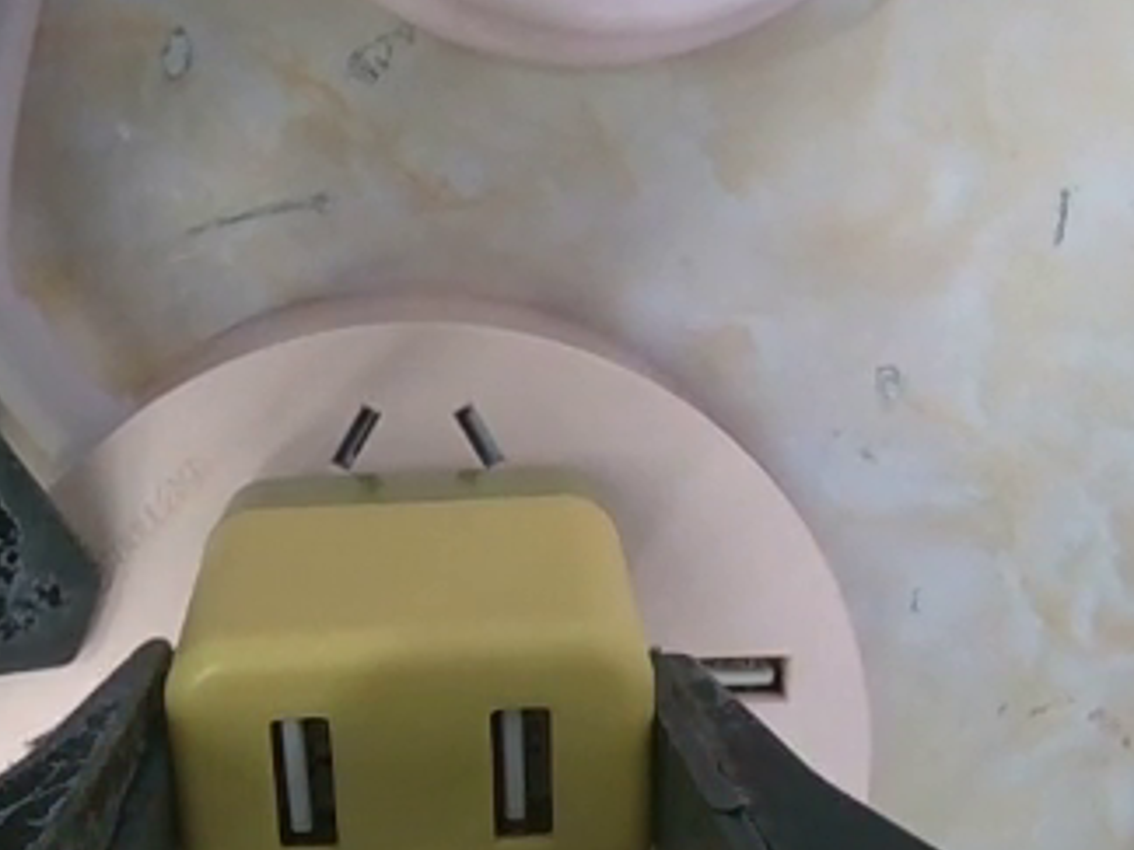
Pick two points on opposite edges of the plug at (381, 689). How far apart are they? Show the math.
Real size ~ 3.9 cm
Edges: (169, 699), (648, 677)
Apparent size = sqrt((648 - 169)**2 + (699 - 677)**2) = 480 px
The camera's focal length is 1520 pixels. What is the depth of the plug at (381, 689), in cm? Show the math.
Depth = focal length * real size / apparent size = 1520 * 3.9 / 480 = 12.3 cm
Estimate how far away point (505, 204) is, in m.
0.192
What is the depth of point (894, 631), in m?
0.208
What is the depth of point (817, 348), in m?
0.199
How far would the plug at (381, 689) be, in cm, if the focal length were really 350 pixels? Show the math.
Depth = focal length * real size / apparent size = 350 * 3.9 / 480 = 2.8 cm
